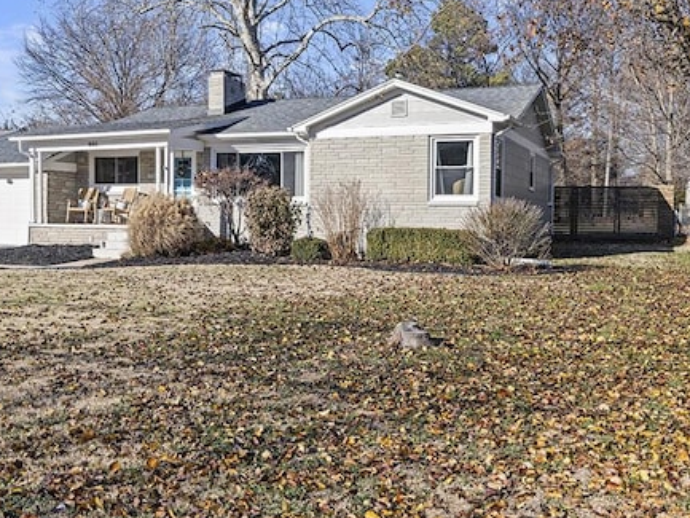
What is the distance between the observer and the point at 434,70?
27971mm

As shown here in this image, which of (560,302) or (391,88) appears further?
(391,88)

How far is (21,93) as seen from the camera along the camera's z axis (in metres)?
35.5

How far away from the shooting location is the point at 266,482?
3.94 meters

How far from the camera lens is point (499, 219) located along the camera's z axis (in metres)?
13.8

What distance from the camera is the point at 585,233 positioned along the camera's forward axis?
26060 mm

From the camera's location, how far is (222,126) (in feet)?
61.4

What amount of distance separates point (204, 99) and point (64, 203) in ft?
53.1

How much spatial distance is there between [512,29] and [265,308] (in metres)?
4.31

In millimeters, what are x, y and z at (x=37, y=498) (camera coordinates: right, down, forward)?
(-1501, 1166, 3674)

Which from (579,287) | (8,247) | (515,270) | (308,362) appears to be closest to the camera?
(308,362)

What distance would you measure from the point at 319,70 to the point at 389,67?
4662 mm

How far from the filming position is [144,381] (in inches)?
228

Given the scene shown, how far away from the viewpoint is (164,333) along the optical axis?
7.64 m

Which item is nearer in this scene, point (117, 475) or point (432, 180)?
point (117, 475)

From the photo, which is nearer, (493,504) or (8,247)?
(493,504)

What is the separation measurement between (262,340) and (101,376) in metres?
1.85

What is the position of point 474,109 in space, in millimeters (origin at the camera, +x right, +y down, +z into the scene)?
(2609, -3039, 15485)

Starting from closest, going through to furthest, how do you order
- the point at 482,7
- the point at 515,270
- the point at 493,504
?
the point at 493,504, the point at 482,7, the point at 515,270

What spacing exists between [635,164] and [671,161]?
625 cm

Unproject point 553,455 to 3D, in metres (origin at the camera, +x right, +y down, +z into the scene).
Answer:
(1.18, 1.11, 4.40)

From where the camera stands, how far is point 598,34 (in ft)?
29.4

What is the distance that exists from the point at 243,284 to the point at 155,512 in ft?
26.8
